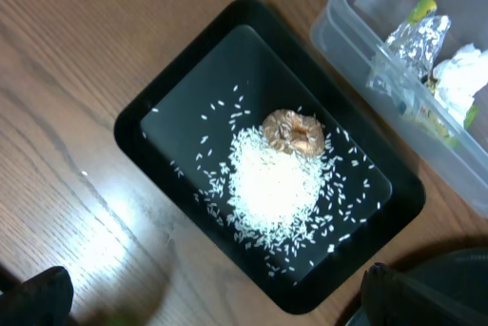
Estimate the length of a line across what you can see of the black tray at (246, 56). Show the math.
Actual size ~ 27.9 cm
Edges: (175, 59), (369, 256)
Size in pixels = sqrt((369 - 175)**2 + (256 - 59)**2) = 276 px
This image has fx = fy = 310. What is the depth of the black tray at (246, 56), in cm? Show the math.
Distance from the camera = focal length * actual size / size in pixels = 310 * 27.9 / 276 = 31.3 cm
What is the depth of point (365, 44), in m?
0.238
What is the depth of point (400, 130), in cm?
32.6
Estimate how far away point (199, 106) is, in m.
0.321
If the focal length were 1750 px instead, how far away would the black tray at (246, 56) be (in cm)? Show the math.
Distance from the camera = focal length * actual size / size in pixels = 1750 * 27.9 / 276 = 176.9 cm
